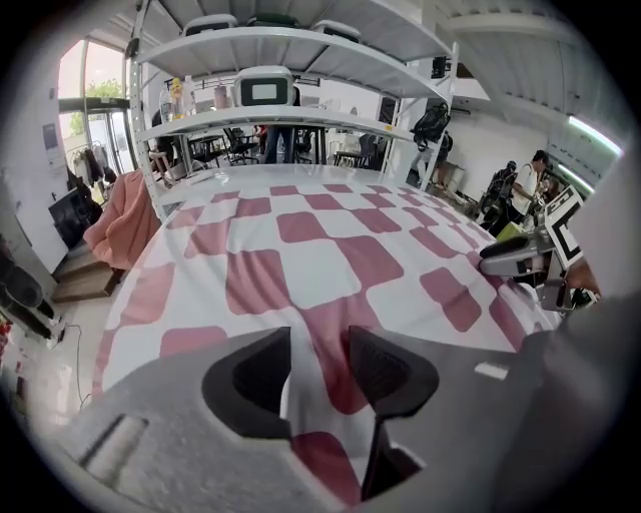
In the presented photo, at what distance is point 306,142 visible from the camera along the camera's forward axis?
3.002 metres

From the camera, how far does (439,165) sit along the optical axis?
11.774 feet

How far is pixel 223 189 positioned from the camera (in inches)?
27.23

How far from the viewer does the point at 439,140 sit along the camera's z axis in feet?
2.838

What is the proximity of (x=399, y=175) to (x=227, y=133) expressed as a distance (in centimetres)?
349.9

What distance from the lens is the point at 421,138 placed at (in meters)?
0.807

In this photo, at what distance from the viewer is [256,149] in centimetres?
415.3

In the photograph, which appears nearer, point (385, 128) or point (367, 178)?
point (385, 128)

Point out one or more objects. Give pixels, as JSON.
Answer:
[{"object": "dark screen", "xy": [265, 91]}, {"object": "white metal shelving rack", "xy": [301, 55]}]

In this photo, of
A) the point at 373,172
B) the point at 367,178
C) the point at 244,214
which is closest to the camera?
the point at 244,214

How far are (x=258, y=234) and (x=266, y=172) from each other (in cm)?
102.5

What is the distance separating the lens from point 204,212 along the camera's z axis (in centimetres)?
24.3

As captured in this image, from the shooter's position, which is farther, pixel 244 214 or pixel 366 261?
pixel 244 214

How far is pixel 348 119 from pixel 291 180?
0.482 m

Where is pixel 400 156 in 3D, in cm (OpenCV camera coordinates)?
(87.1, -106.1, 136.2)

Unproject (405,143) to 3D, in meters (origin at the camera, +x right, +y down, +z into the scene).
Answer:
(0.907, -1.179, 1.271)

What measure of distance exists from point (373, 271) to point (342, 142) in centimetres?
451.8

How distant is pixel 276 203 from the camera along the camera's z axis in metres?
0.230
